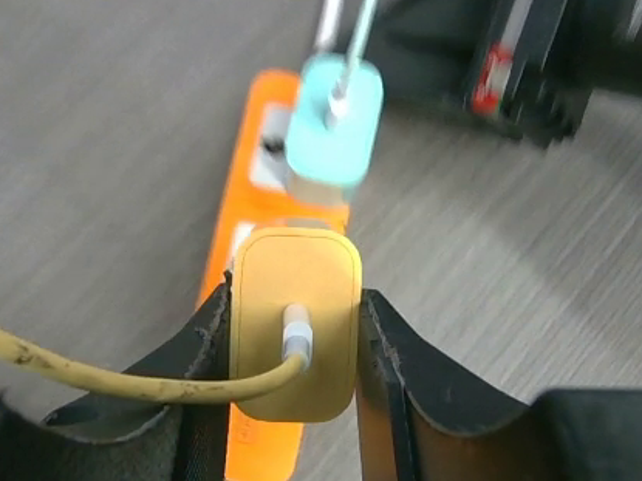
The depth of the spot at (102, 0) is 280 millimeters.
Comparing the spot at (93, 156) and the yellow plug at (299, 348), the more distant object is the spot at (93, 156).
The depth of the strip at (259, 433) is 222 millimeters.
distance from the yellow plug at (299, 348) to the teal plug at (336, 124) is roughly 98 millimeters
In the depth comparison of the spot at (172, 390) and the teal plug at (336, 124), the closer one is the spot at (172, 390).
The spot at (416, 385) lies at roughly 88 millimeters from the camera.
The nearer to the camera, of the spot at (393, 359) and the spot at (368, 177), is the spot at (393, 359).
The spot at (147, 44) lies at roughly 278 millimeters from the camera.
